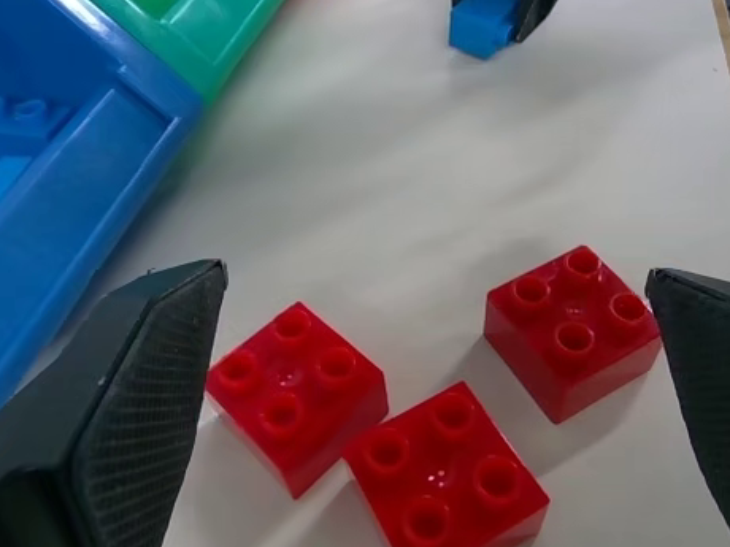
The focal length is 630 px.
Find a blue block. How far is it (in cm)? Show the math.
Position in the image: (483, 21)
Edge pixels: (450, 16), (515, 24)
Size in pixels = sqrt((515 - 450)^2 + (24 - 16)^2) = 65 px
Physical size ≈ 2.6 cm
Depth = focal length * physical size / size in pixels = 630 * 2.6 / 65 = 25.2 cm
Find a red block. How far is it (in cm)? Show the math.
Position in the image: (451, 497)
Edge pixels: (381, 527), (509, 446)
Size in pixels = sqrt((509 - 381)^2 + (527 - 446)^2) = 151 px
Physical size ≈ 3.0 cm
Depth = focal length * physical size / size in pixels = 630 * 3.0 / 151 = 12.5 cm
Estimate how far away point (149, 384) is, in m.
0.072
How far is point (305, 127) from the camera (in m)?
0.244
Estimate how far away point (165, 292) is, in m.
0.081
